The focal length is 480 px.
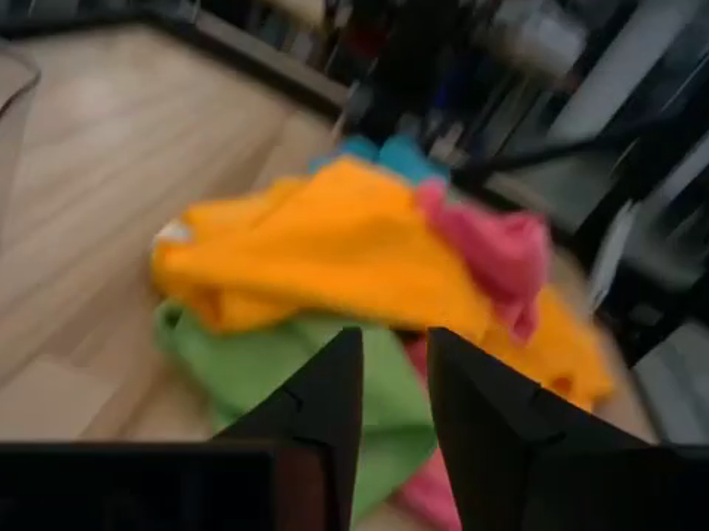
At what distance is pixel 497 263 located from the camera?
337mm

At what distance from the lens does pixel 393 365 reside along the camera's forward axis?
279 millimetres

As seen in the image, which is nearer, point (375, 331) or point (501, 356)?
point (375, 331)

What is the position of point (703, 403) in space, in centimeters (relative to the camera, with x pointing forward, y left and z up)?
(272.3, -202.7, -80.2)

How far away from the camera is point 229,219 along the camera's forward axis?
33.0 cm

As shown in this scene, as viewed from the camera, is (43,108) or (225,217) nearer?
(225,217)

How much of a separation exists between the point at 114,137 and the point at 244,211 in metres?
0.161

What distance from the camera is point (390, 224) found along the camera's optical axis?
0.312 metres

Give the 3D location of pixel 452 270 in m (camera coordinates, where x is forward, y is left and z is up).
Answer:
(0.326, -0.067, -0.004)

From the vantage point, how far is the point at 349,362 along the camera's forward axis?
8.4 cm

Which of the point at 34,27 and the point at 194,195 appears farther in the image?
the point at 34,27

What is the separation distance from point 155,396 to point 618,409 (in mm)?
430

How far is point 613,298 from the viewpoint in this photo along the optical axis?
768 millimetres

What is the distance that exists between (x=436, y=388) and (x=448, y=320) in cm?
20.9

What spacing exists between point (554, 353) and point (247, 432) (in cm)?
41.5

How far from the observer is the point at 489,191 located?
2.495 feet

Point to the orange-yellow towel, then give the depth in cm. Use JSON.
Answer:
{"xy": [325, 251], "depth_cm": 29.4}

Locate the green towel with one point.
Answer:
(281,369)

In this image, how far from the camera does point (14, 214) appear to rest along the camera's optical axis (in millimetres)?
295
